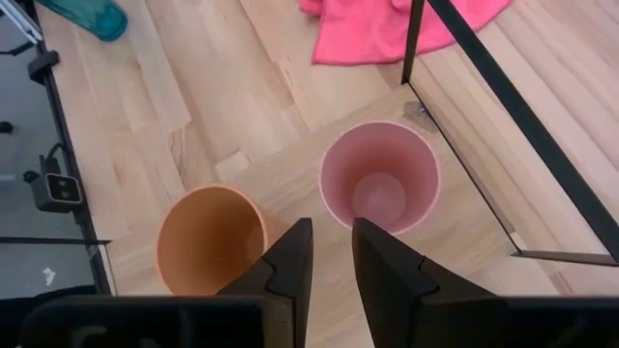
Suppose the pale pink cup located at (379, 170) is to be moved into the orange-brown cup located at (220, 231)'s column of the photo. Is the needed shift toward the left?
Yes
Which edge of the image, right or left, is the gripper closer to than the pale pink cup located at (379, 170) is?
Left
